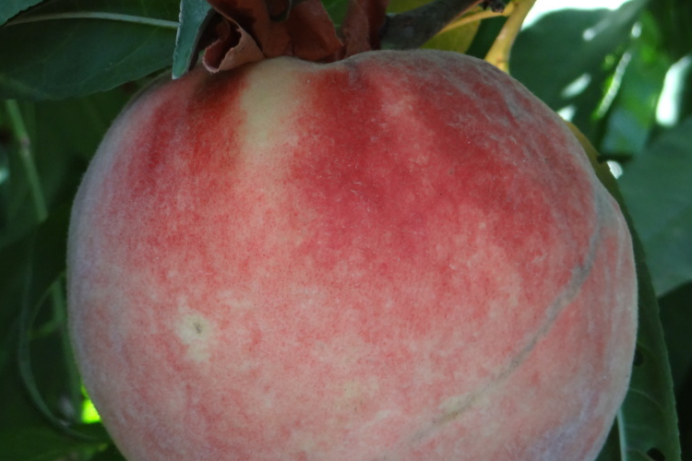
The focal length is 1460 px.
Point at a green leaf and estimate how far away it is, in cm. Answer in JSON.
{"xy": [74, 41], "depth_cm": 22.3}
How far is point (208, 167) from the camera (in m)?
0.196
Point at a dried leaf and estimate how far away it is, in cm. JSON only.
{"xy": [294, 28], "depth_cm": 21.4}
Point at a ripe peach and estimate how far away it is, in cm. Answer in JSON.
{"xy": [351, 314], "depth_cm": 18.8}
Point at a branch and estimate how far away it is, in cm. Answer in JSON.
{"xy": [453, 3], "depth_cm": 22.6}
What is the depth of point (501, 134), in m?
0.203
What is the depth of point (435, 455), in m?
0.194
